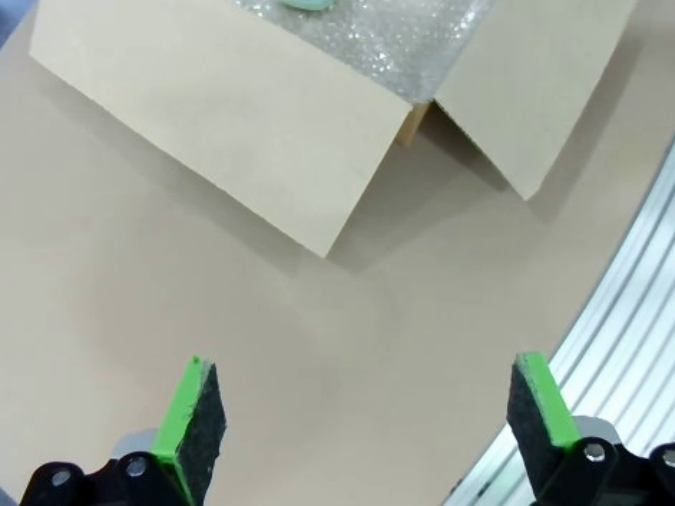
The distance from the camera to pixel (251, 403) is 0.404 m.
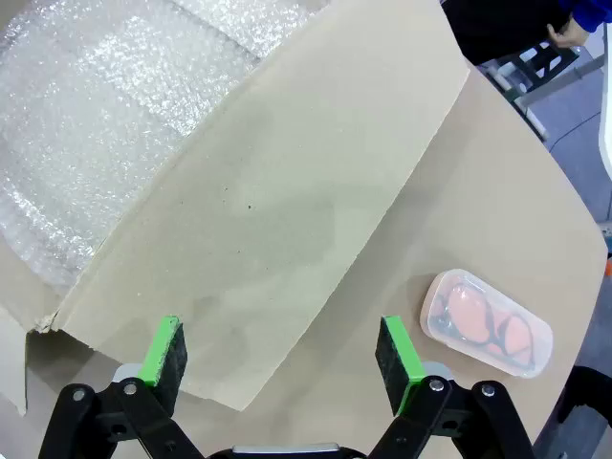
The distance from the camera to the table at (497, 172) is 0.310 m.
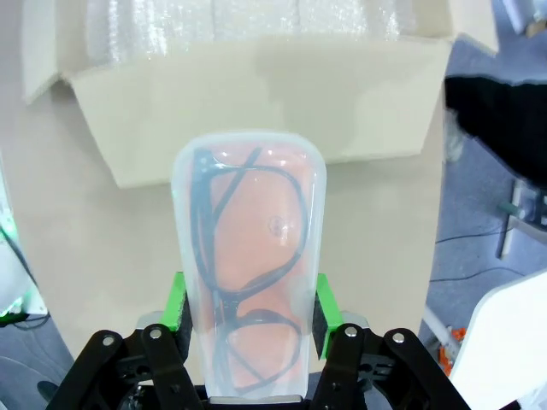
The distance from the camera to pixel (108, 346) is 0.088 m.
